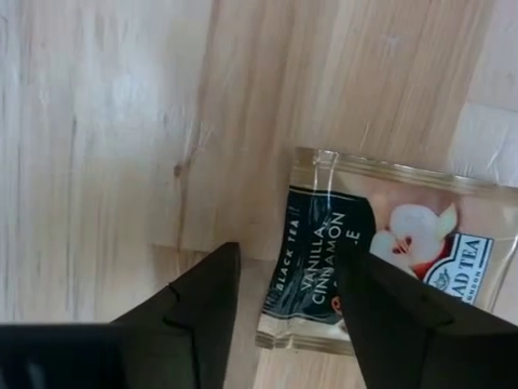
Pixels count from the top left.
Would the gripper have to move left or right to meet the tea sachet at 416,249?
right
